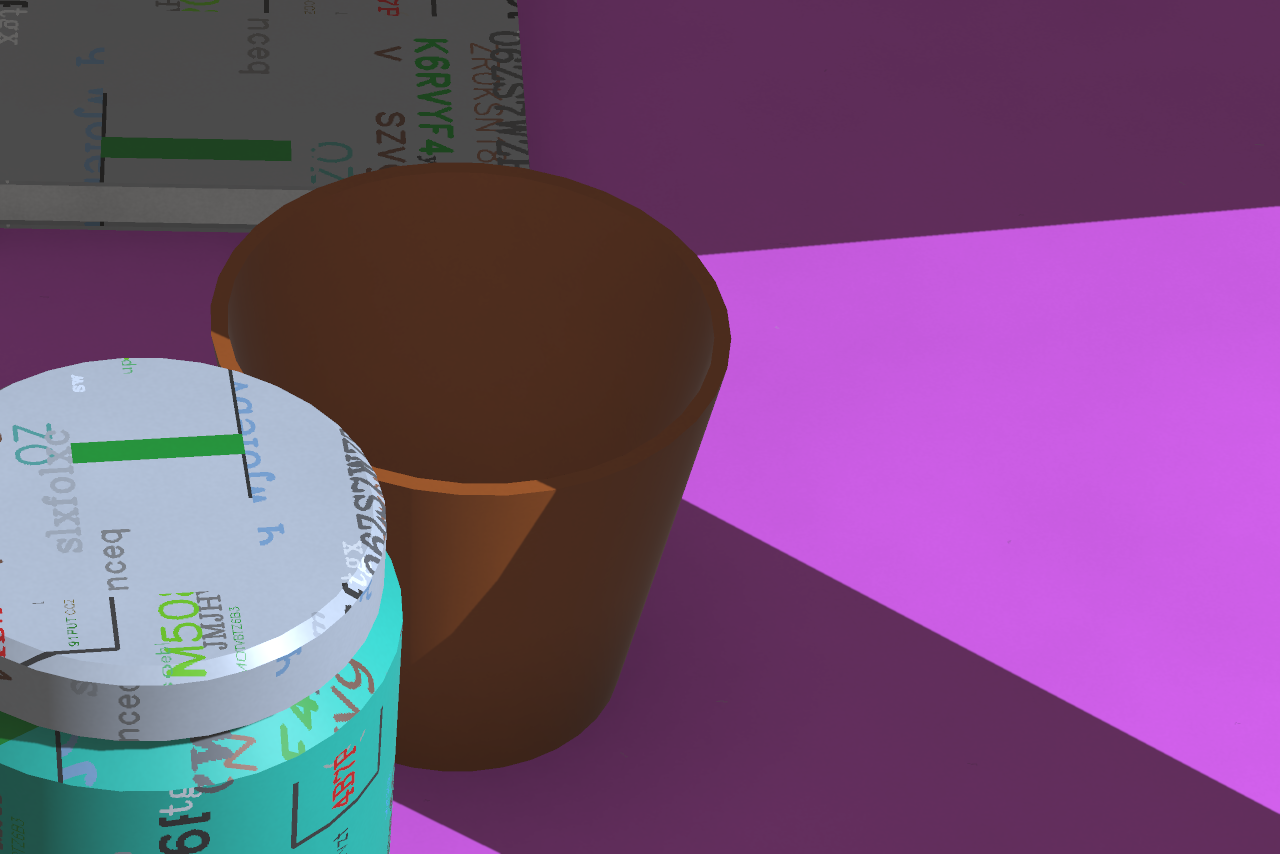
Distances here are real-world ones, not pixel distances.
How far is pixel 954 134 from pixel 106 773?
15.06 inches

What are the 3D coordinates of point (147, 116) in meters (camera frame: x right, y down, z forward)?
(-0.102, -0.064, 0.960)

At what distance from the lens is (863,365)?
935mm

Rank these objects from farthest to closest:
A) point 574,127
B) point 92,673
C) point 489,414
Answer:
point 574,127, point 489,414, point 92,673

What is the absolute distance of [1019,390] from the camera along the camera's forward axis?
3.062 ft

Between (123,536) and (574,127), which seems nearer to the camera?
(123,536)

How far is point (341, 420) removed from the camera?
861 mm

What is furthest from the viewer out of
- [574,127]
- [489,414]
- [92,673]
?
[574,127]

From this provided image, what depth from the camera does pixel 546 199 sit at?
2.771 feet

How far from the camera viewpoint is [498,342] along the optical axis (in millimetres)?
862

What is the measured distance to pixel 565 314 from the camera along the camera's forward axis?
2.803 feet

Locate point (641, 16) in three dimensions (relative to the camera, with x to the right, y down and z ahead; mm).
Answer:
(0, -91, 1021)

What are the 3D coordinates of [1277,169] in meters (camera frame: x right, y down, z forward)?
(0.137, -0.055, 0.996)

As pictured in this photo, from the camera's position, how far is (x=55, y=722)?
2.158ft

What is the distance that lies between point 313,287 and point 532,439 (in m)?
0.056

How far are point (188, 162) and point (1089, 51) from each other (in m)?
0.208

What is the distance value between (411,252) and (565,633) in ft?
0.269

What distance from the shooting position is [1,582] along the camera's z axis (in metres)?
0.662

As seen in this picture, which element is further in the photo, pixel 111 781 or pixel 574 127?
pixel 574 127

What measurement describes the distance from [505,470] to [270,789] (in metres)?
0.212

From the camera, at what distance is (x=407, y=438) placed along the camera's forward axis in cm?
87.1

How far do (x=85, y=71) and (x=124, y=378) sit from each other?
28.3cm
